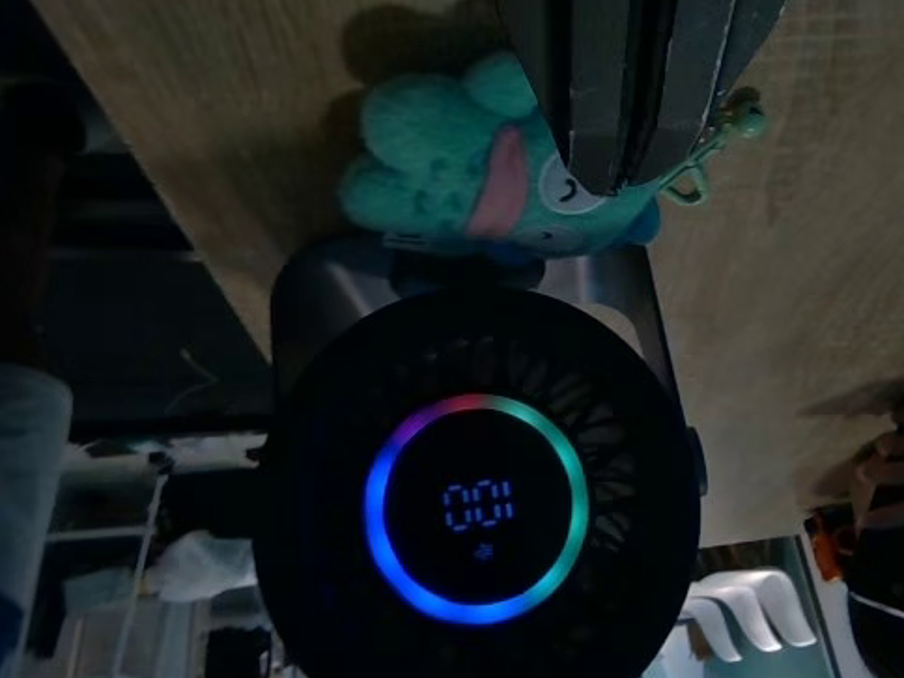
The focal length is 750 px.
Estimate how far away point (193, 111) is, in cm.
23.2
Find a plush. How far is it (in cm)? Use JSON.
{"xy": [460, 172], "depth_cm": 22.3}
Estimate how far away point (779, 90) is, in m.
0.26
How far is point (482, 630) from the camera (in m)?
0.24
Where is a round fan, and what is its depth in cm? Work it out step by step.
Position in the image: (475, 544)
Opposite edges: (270, 497), (698, 502)
Size in pixels = sqrt((698 - 270)^2 + (502 - 497)^2) = 428 px
True size: about 13.7 cm
Distance = focal length * true size / size in pixels = 750 * 13.7 / 428 = 24.0 cm
